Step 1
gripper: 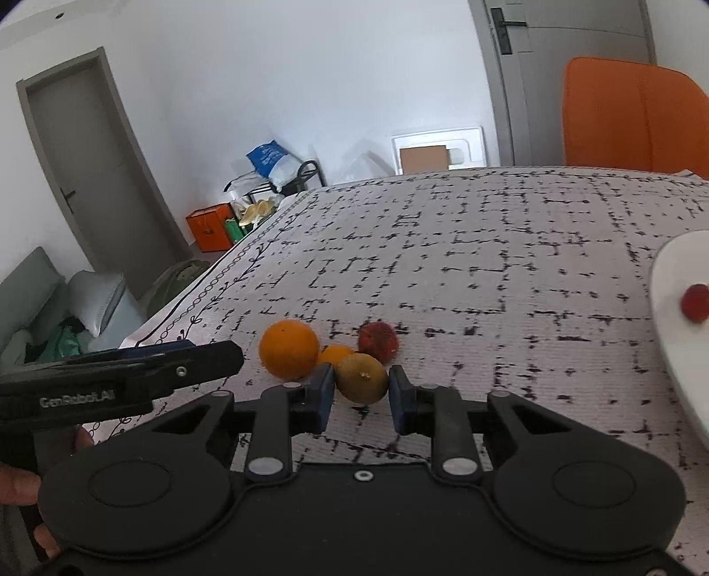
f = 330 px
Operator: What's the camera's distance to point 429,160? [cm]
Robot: roughly 155 centimeters
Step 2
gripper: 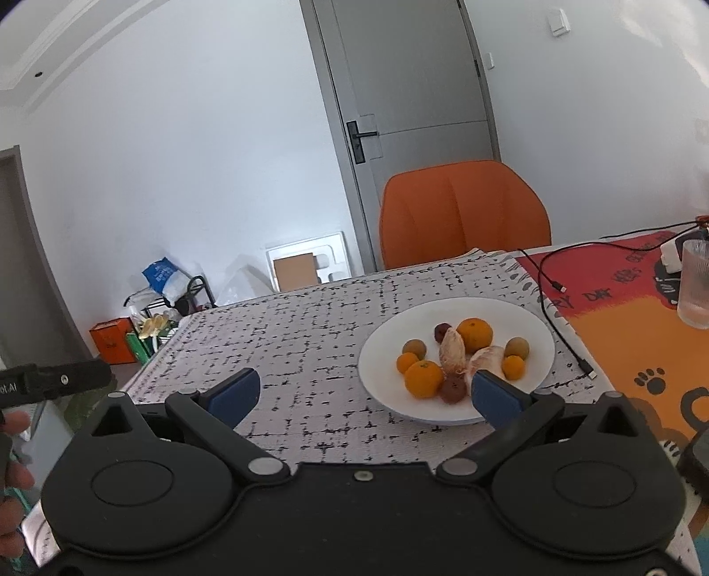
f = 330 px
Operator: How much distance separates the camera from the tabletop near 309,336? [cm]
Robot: roughly 48 centimeters
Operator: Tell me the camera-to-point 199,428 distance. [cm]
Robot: roughly 7 centimeters
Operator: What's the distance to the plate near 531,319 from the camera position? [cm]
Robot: roughly 34 centimeters
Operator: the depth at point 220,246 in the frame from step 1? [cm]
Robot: roughly 238 centimeters
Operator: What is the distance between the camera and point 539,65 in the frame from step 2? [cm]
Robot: roughly 92 centimeters
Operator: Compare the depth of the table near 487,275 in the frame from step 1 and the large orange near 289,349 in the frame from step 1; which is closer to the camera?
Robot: the large orange
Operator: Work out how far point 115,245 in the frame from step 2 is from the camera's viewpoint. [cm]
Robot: roughly 186 centimeters
